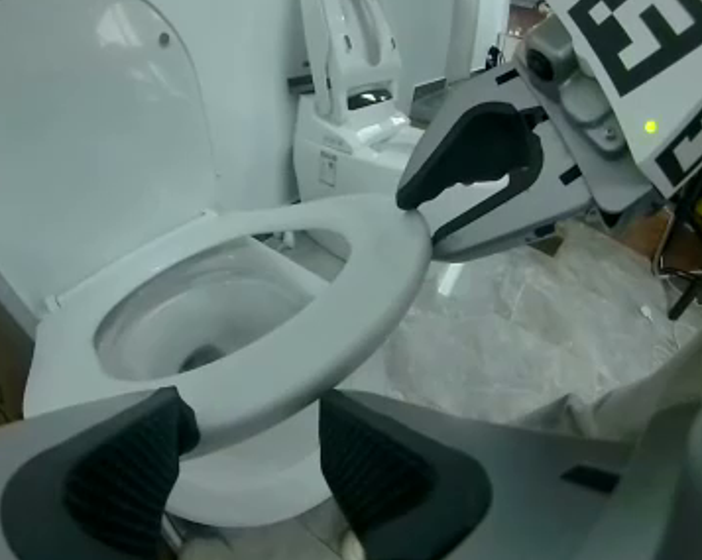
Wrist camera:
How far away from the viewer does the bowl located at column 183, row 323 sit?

466 millimetres.

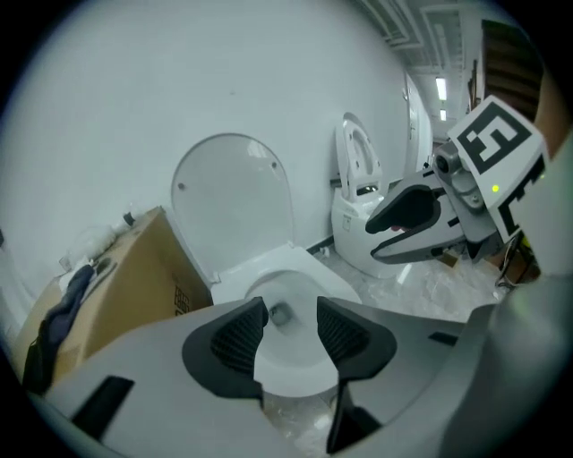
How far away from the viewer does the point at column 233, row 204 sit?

382 millimetres.

